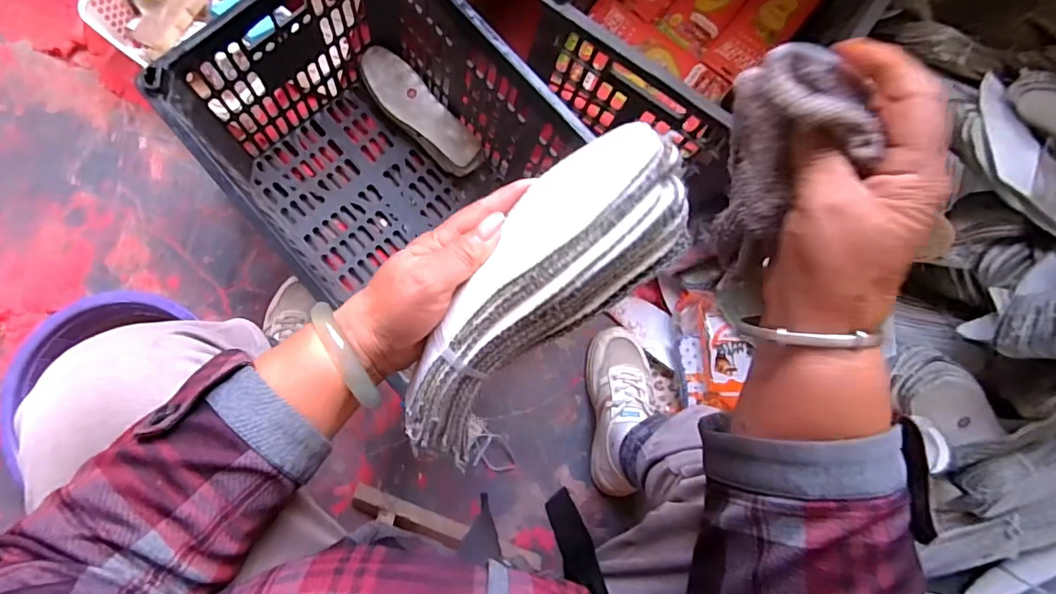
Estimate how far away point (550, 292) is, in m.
0.27
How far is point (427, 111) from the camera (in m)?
0.79
